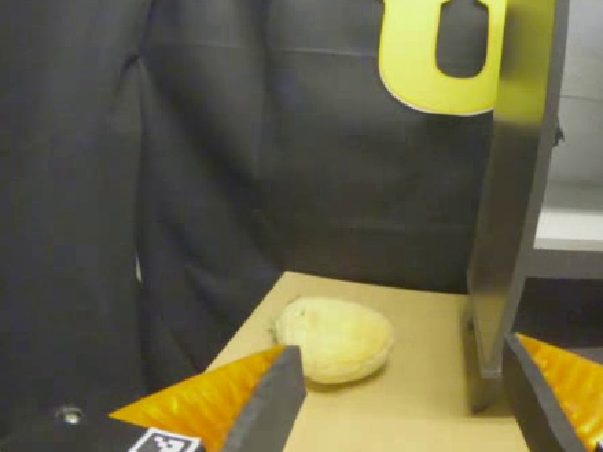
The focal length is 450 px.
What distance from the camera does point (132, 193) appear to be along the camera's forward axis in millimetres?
913

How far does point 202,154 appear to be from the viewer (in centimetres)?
95.6

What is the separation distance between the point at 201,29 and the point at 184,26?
0.143 ft

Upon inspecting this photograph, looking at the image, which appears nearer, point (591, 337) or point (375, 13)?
point (591, 337)

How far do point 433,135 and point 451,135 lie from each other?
1.39 inches

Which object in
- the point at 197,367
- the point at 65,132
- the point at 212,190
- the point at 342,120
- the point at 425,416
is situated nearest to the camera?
the point at 425,416

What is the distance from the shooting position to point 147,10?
0.817 metres

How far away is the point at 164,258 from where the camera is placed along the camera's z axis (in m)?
1.058

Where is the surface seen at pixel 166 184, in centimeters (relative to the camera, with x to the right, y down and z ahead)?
(-31.3, -9.3, 98.0)

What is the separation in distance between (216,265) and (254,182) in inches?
10.37

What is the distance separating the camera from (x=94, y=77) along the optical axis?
2.434 feet

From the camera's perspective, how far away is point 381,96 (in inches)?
31.79

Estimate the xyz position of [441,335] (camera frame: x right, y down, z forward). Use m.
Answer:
(0.251, 0.247, 0.787)

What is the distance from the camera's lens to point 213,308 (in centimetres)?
110.9

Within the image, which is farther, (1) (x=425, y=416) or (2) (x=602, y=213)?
(1) (x=425, y=416)

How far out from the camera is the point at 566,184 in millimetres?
635

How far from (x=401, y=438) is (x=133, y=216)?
2.353ft

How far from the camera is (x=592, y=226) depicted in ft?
1.516

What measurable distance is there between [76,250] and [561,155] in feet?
3.040

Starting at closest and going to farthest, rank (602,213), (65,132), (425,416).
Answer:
(602,213)
(425,416)
(65,132)

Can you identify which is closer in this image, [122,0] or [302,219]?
[122,0]

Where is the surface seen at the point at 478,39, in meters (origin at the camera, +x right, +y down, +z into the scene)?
(0.336, -0.405, 0.722)

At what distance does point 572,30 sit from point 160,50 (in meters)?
0.837
